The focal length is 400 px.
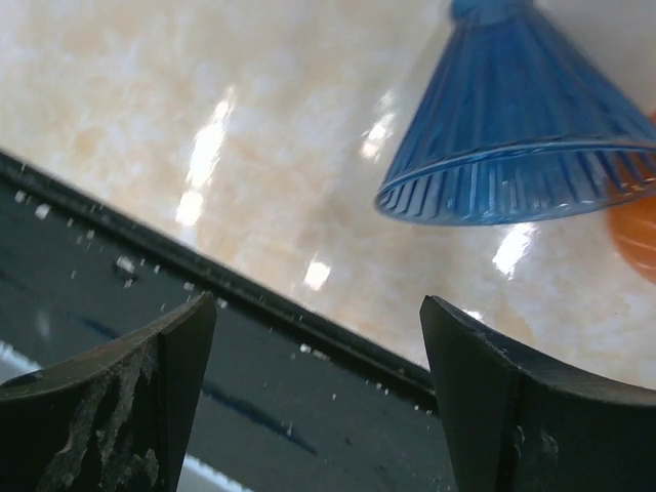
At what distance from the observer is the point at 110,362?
0.274 ft

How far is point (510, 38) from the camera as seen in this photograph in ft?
0.421

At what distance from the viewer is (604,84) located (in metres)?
0.118

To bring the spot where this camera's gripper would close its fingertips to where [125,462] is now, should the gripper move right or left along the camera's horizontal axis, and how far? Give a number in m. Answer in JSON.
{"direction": "left", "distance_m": 0.037}

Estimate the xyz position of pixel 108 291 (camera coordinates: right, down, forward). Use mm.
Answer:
(-138, 27, 250)

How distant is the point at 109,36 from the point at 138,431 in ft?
0.689

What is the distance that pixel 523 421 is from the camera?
7.4 centimetres

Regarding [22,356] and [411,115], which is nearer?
[411,115]

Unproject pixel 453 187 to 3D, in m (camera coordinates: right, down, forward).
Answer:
(0.056, -0.028, 0.180)

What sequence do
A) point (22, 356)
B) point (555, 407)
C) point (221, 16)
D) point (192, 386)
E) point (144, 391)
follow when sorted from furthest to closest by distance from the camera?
point (22, 356) > point (221, 16) > point (192, 386) > point (144, 391) > point (555, 407)

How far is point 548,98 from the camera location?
0.109 meters

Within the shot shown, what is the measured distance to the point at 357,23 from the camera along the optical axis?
0.179 metres

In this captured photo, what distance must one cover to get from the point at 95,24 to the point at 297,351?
0.207 metres

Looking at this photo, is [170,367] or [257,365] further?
[257,365]

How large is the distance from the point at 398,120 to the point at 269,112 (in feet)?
0.210

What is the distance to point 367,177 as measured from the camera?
0.643ft

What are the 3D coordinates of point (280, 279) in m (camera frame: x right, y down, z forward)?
(-0.026, 0.017, 0.223)

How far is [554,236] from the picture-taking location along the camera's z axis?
182 millimetres

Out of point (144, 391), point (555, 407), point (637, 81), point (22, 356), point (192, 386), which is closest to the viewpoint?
point (555, 407)

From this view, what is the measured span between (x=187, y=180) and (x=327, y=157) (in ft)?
0.267

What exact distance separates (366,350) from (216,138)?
0.139 metres

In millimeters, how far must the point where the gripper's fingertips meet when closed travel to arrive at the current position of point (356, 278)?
65

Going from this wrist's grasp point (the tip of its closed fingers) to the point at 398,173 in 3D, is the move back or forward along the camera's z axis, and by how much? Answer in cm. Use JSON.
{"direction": "back", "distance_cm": 2.3}

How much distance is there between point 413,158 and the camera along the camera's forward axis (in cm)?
12.2

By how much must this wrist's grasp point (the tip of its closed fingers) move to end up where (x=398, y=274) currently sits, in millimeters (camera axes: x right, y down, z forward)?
(40, -8, 56)

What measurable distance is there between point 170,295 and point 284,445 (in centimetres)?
11.5

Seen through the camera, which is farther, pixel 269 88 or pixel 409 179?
pixel 269 88
